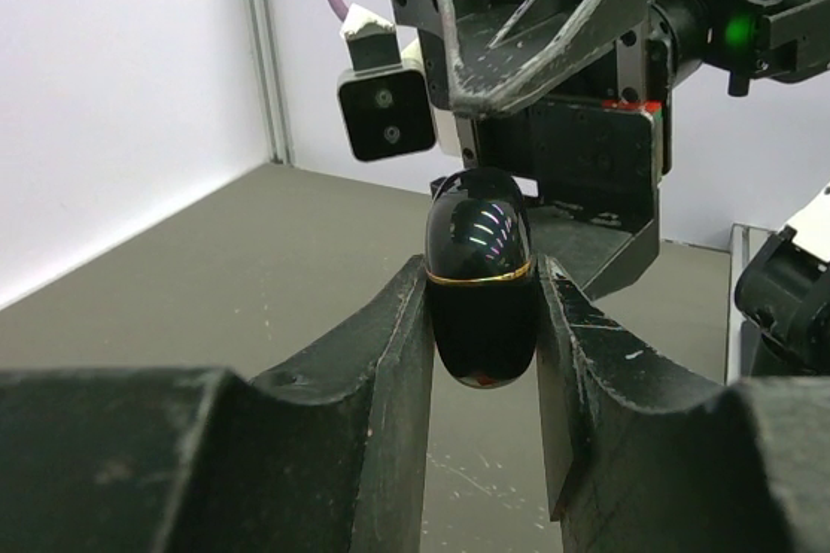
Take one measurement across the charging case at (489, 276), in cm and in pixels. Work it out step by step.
Actual size ≈ 2.3 cm
Endpoints: (426, 281), (536, 274)
Size in pixels = sqrt((536 - 426)^2 + (281 - 274)^2) = 110 px
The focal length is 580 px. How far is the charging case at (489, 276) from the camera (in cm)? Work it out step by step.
Depth = focal length * actual size / size in pixels = 580 * 2.3 / 110 = 12.1 cm
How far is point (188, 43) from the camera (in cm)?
80.2
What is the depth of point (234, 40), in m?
0.875
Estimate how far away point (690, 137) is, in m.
0.734
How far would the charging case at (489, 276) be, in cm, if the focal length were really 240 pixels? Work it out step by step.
Depth = focal length * actual size / size in pixels = 240 * 2.3 / 110 = 5.0 cm
